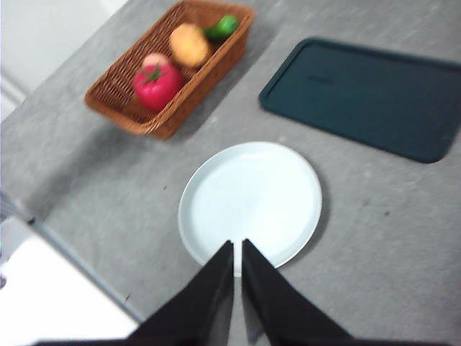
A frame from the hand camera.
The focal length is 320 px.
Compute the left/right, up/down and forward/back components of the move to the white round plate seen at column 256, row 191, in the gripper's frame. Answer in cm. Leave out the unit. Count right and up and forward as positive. 2.7, -10.6, 28.4
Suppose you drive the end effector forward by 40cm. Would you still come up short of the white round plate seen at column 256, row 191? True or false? false
